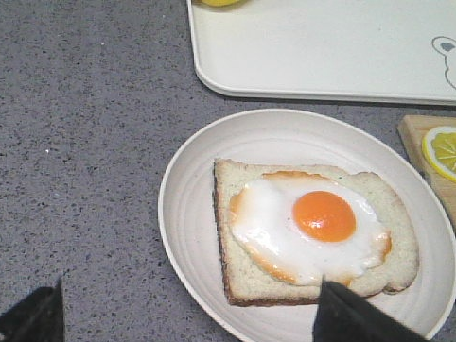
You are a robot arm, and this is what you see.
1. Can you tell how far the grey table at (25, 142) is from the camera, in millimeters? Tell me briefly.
The distance from the camera to the grey table at (25, 142) is 345 millimeters.
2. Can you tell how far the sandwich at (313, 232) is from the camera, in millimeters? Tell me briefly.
The distance from the camera to the sandwich at (313, 232) is 298 millimeters.
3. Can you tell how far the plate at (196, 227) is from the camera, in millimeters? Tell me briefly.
The distance from the camera to the plate at (196, 227) is 317 millimeters.
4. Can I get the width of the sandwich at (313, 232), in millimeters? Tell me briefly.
The sandwich at (313, 232) measures 135 millimeters across.
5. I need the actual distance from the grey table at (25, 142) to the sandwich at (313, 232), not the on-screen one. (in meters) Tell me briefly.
distance from the grey table at (25, 142) to the sandwich at (313, 232) is roughly 0.216 meters
